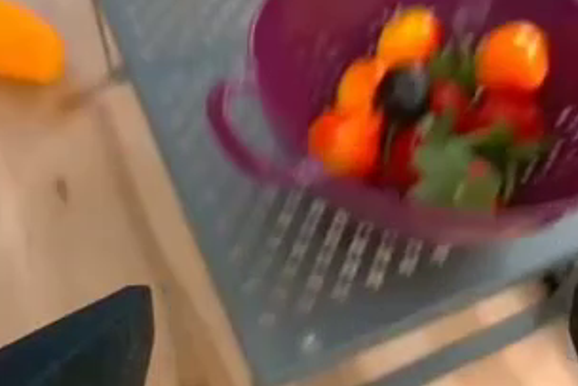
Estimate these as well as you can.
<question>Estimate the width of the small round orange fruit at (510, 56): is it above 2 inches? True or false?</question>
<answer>false</answer>
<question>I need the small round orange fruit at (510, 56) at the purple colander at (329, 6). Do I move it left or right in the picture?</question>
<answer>left</answer>
